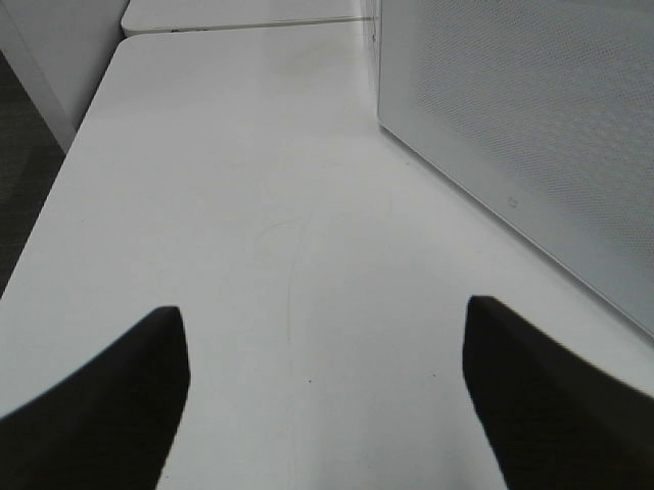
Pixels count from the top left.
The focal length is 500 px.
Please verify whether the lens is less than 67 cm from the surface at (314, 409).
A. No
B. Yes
B
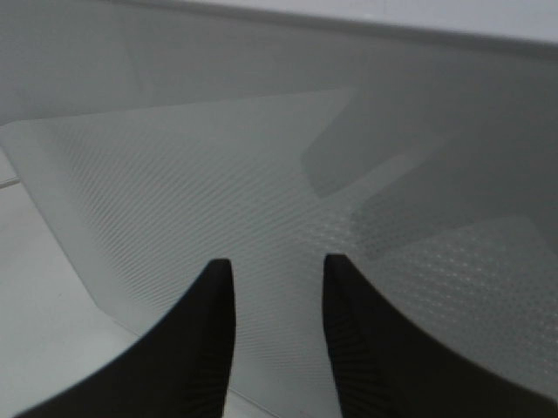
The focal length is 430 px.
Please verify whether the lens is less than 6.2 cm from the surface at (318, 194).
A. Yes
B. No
B
